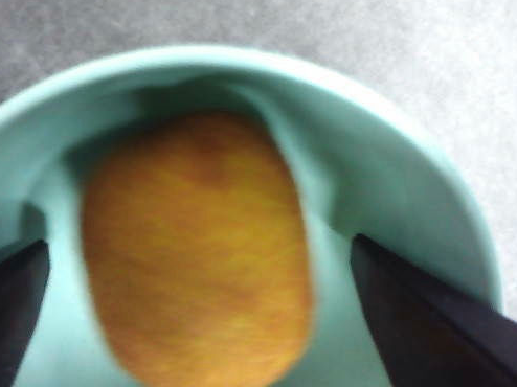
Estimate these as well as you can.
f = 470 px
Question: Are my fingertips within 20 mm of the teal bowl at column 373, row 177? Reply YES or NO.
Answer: NO

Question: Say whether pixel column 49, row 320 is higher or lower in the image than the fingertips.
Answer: lower

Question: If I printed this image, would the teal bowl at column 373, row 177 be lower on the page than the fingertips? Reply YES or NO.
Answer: NO

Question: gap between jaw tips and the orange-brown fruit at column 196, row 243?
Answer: around 2.5 cm

